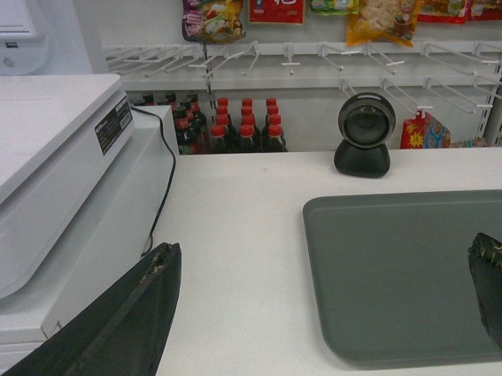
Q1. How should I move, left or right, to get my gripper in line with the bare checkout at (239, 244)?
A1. left

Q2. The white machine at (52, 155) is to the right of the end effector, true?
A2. no

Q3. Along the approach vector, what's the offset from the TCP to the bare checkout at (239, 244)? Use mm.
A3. ~277 millimetres

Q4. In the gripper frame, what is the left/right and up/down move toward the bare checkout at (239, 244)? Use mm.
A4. left 71 millimetres; down 247 millimetres

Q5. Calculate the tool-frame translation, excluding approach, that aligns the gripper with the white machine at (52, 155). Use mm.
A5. left 198 millimetres; down 65 millimetres

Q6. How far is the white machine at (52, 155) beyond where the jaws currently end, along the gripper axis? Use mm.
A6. ~183 millimetres

